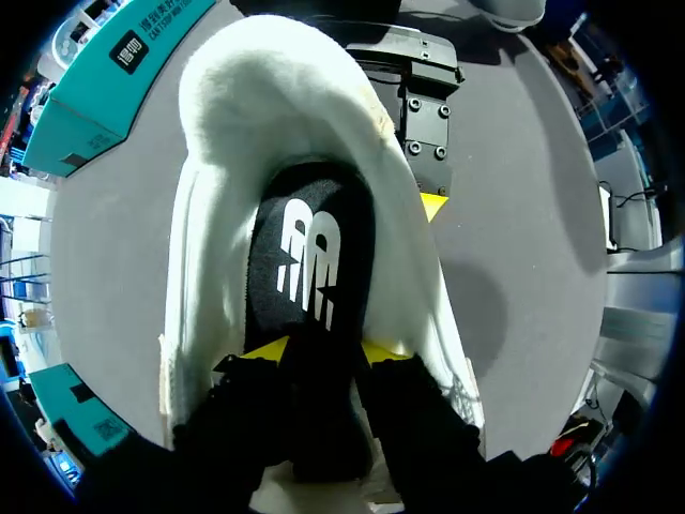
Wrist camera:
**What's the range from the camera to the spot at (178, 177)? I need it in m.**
roughly 0.152m

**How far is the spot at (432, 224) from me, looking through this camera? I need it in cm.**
roughly 13.9cm

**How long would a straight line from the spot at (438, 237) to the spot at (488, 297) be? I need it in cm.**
roughly 6.0cm

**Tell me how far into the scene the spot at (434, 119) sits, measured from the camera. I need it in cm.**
roughly 7.8cm

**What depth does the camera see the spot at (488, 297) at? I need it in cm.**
roughly 13.3cm

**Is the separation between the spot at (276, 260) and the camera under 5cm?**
no

